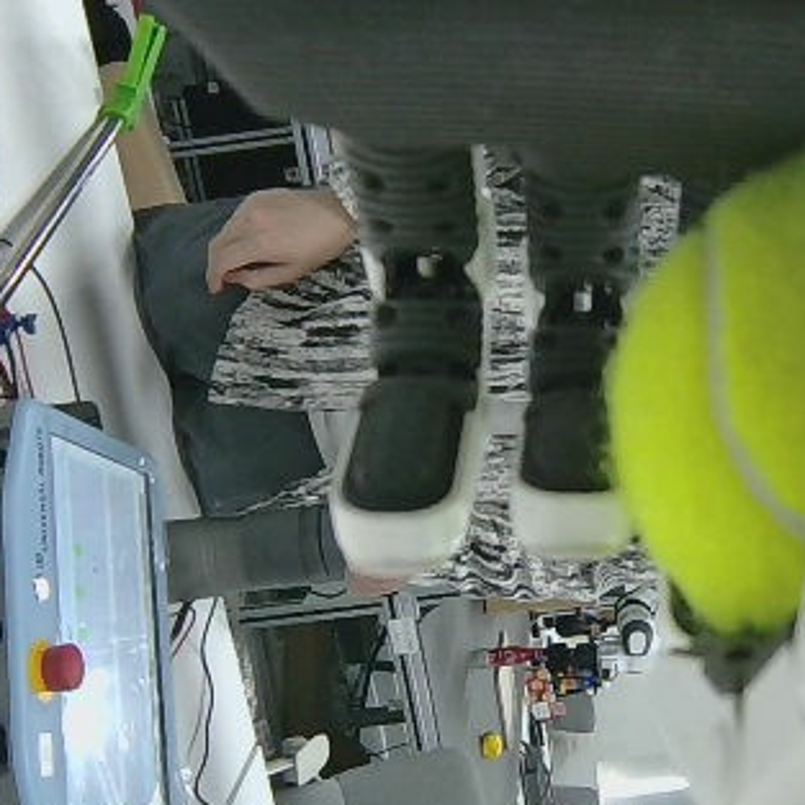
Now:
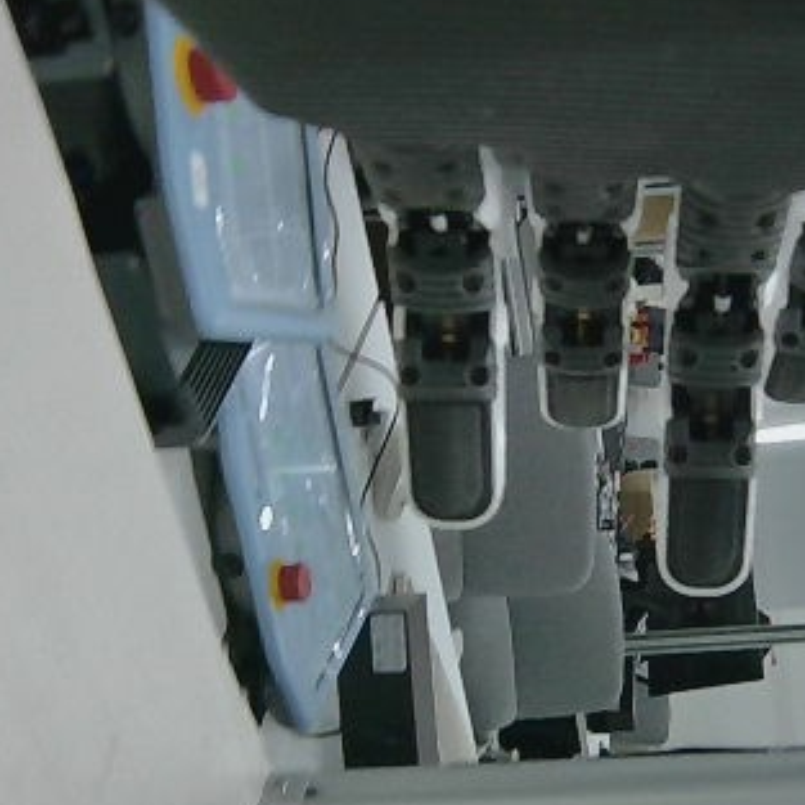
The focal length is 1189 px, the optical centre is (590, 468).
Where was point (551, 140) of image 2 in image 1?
on the gripper
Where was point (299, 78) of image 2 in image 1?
on the gripper
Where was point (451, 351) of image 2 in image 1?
moved
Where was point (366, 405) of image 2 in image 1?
out of view
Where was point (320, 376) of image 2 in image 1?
out of view
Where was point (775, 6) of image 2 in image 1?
on the gripper
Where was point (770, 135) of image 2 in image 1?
on the gripper
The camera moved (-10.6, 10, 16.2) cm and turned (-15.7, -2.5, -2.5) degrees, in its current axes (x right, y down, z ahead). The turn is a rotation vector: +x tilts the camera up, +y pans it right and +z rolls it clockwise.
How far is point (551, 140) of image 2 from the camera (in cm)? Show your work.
In image 1: it moves with the camera, so can't triangulate
Estimated depth ≈ 9.6 cm
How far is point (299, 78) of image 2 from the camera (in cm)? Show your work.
In image 1: it moves with the camera, so can't triangulate
Estimated depth ≈ 9.1 cm
